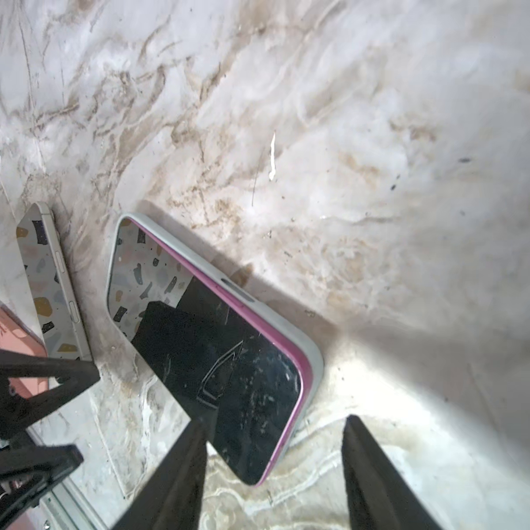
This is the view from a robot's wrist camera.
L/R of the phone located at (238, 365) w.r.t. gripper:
Left.
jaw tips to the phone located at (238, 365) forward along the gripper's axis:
0.039 meters.
